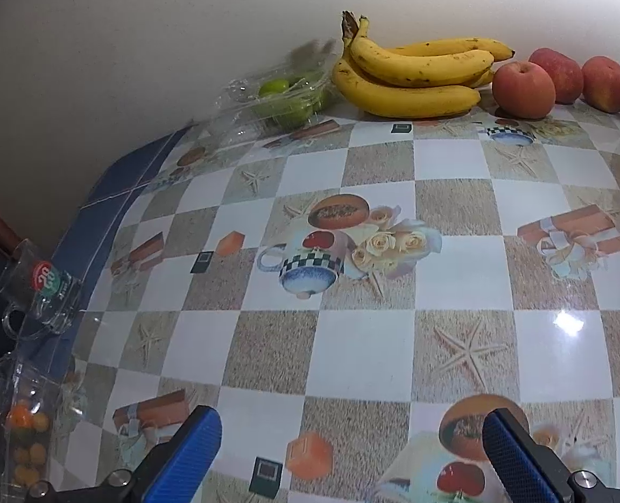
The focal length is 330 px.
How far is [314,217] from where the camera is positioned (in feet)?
0.953

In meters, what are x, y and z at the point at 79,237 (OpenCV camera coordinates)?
(-0.414, -0.047, 0.492)

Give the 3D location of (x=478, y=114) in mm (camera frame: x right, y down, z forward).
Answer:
(182, -166, 321)

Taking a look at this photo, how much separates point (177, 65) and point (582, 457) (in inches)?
27.66

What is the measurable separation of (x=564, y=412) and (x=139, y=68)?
29.23 inches

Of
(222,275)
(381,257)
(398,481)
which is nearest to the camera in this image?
(398,481)

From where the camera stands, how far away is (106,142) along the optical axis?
627mm

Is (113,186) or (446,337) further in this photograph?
(113,186)

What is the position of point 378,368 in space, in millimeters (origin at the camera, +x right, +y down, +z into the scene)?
(42, 72, 190)

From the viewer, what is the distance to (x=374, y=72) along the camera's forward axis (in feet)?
1.092

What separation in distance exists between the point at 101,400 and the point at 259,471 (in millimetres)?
193

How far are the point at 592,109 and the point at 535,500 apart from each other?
463 millimetres

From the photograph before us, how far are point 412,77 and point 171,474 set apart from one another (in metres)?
0.377

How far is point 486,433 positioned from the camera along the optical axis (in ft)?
0.291

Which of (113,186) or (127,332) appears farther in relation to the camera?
(113,186)

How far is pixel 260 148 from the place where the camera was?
400 mm

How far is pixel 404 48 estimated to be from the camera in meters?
0.337

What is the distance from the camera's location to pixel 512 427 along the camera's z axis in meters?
0.076

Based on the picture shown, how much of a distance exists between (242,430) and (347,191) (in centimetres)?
21.5

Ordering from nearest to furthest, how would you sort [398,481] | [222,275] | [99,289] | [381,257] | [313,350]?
[398,481] < [313,350] < [381,257] < [222,275] < [99,289]

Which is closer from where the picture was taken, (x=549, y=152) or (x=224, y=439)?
(x=224, y=439)

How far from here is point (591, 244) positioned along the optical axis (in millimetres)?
185

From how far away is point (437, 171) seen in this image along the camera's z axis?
10.75 inches
